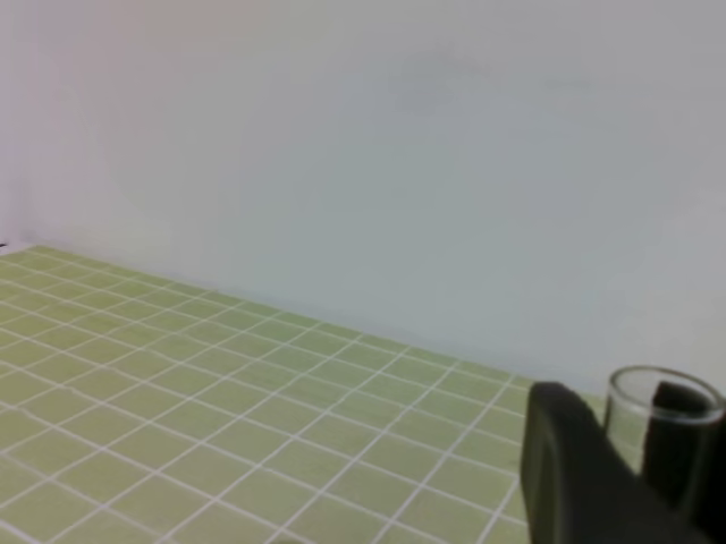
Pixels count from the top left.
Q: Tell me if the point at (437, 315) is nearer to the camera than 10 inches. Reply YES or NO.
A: NO
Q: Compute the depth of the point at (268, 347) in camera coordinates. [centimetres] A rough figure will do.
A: I'd estimate 59 centimetres.
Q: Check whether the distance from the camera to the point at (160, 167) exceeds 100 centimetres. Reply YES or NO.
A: NO
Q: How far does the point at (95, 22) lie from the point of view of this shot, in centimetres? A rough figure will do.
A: It's roughly 70 centimetres from the lens.
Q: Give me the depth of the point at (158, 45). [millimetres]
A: The depth is 669 millimetres.
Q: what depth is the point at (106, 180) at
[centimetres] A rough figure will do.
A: Approximately 76 centimetres.
